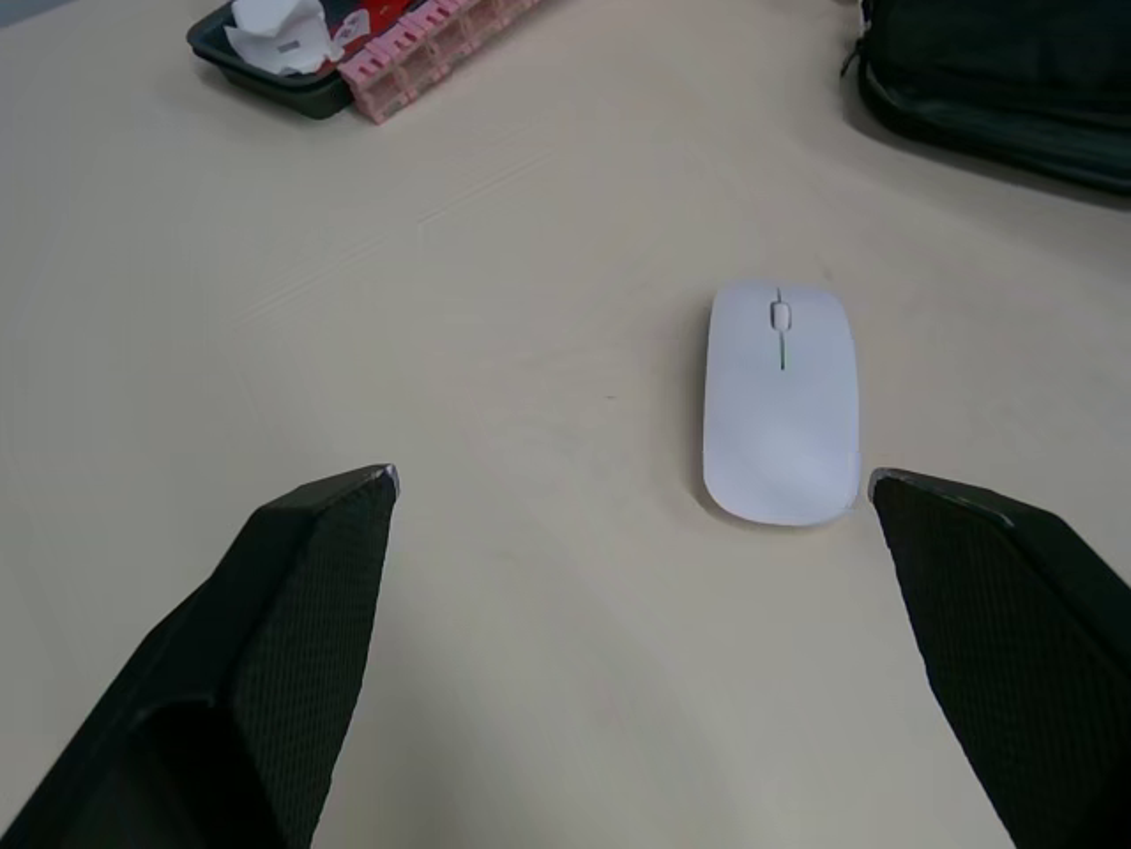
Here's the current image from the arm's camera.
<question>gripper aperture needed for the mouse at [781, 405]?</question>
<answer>Approximately 5.6 cm.</answer>
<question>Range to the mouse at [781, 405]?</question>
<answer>Approximately 26.4 cm.</answer>
